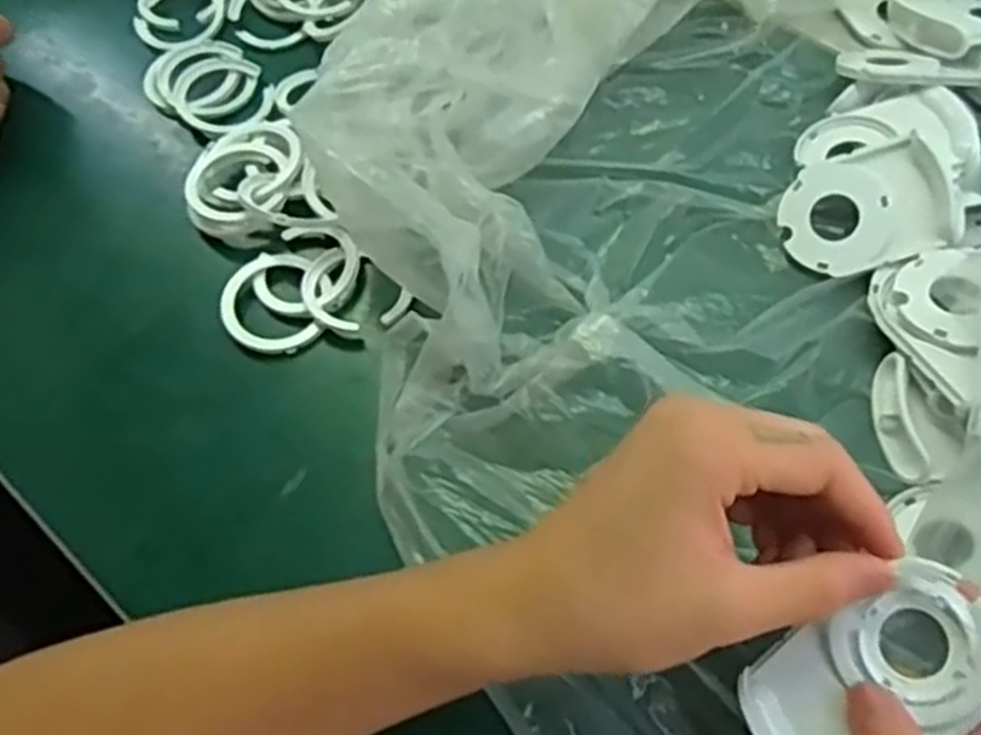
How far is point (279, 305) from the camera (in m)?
0.43
